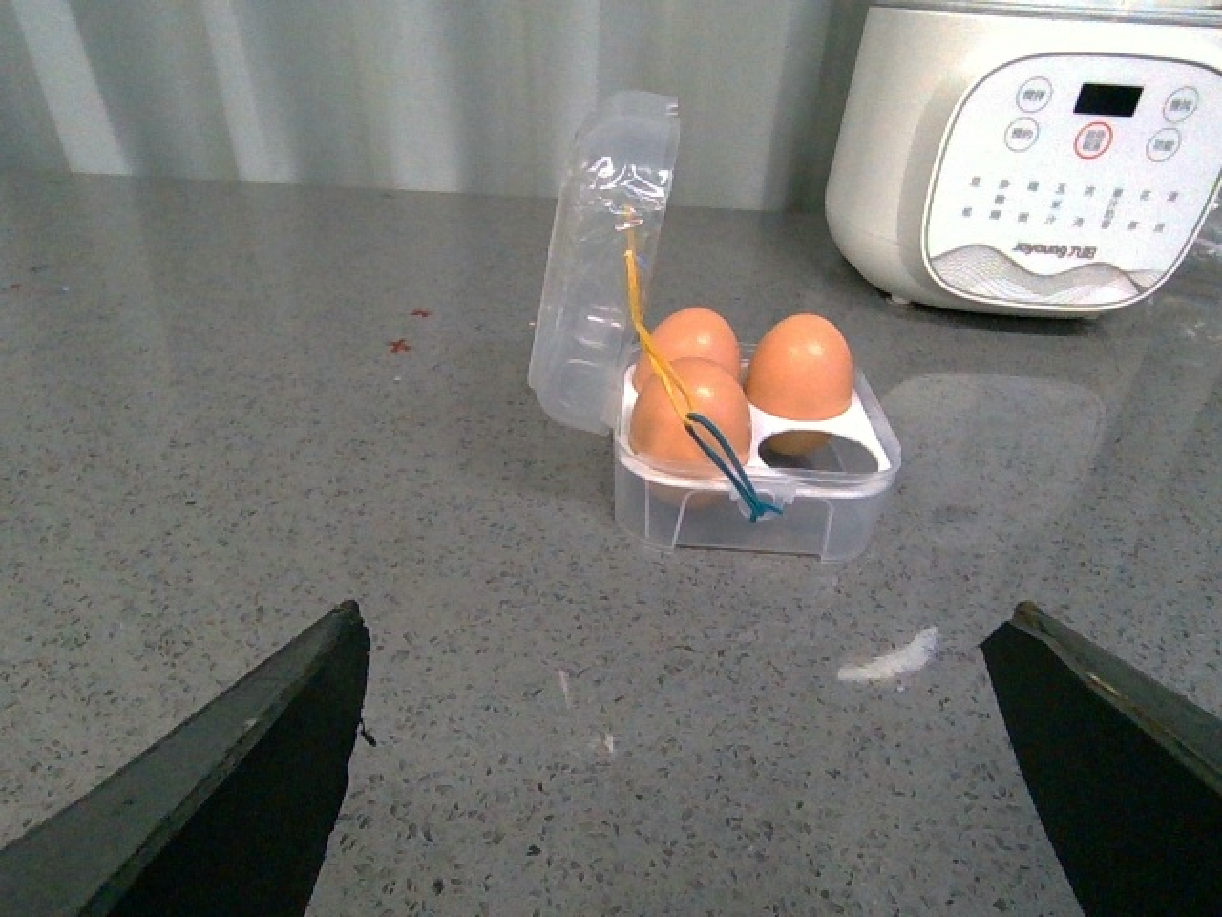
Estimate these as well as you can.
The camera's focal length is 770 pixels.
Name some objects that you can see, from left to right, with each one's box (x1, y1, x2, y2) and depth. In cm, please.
1. clear plastic egg container: [615, 361, 901, 562], 25.3 cm
2. brown egg: [630, 357, 752, 478], 25.7 cm
3. brown egg: [632, 306, 741, 392], 28.9 cm
4. brown egg: [745, 313, 853, 455], 29.0 cm
5. white rice cooker: [827, 0, 1222, 317], 40.6 cm

